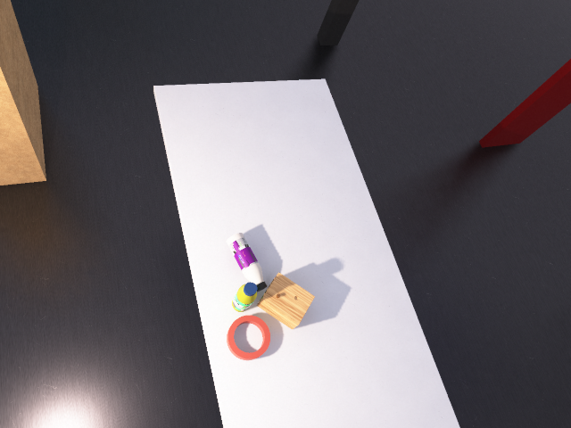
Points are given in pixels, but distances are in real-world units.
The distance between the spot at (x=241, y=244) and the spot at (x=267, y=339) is 9.6 inches.
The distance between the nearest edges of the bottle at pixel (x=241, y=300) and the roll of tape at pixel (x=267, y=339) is 0.6 inches.
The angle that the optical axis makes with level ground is 60 degrees.
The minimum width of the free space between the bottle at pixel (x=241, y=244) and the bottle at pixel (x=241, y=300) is 0.9 inches.
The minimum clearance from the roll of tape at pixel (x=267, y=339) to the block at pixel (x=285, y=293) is 1.2 inches.
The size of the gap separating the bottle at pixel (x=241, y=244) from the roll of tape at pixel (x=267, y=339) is 2.5 inches.
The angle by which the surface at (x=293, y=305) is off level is 1 degree.
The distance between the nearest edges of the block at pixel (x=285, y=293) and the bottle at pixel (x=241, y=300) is 0.7 inches.
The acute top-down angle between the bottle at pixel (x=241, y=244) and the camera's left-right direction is 60 degrees.
